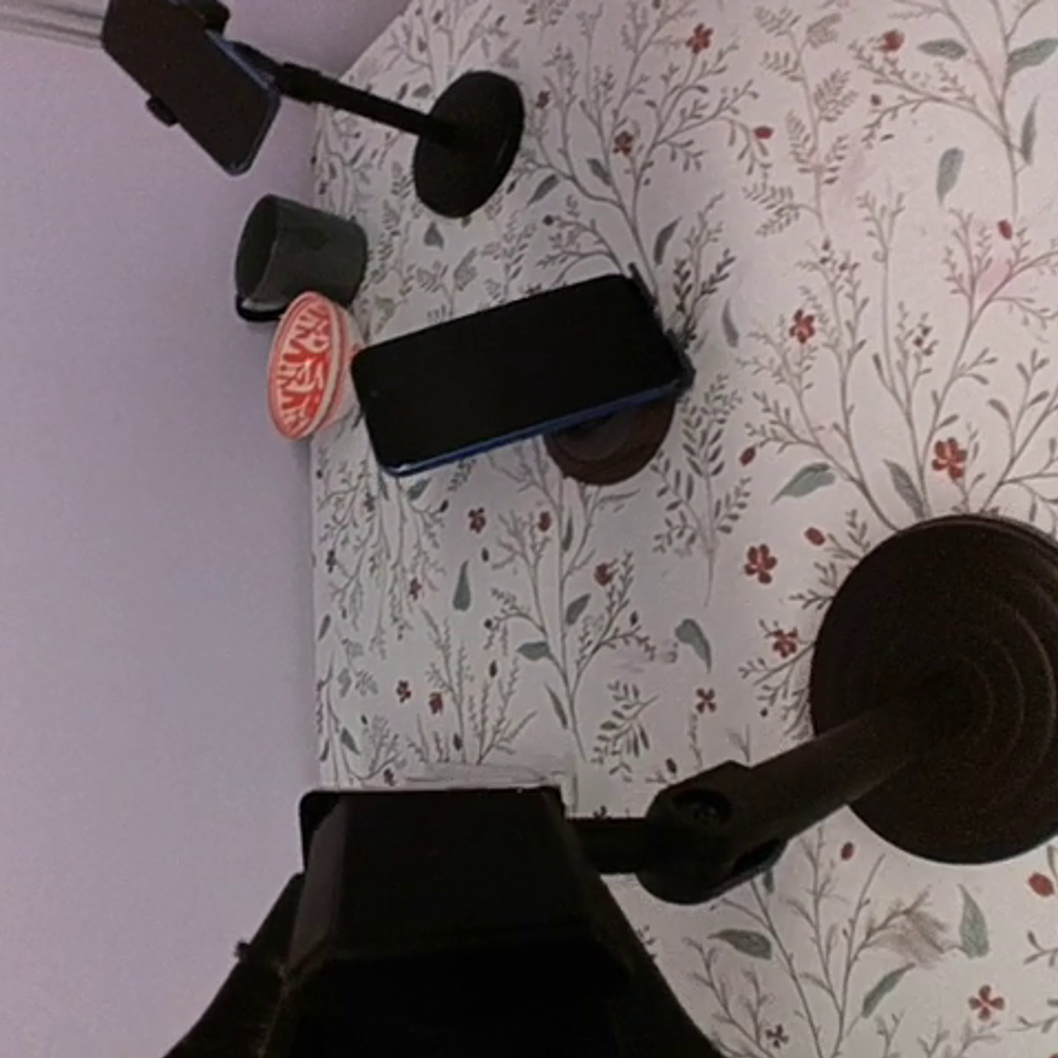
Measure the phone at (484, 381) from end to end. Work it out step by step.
Real size ≈ 14.4 cm
Edge pixels: (366, 417), (662, 329)
Apparent size = √((662 − 366)² + (417 − 329)²) = 309 px
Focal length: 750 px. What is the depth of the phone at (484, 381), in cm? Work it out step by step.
Distance from the camera = focal length × real size ÷ apparent size = 750 × 14.4 ÷ 309 = 35.0 cm
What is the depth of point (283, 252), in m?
0.56
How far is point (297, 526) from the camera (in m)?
0.67
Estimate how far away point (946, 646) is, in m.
0.20
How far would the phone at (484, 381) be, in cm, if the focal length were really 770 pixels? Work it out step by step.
Distance from the camera = focal length × real size ÷ apparent size = 770 × 14.4 ÷ 309 = 35.9 cm
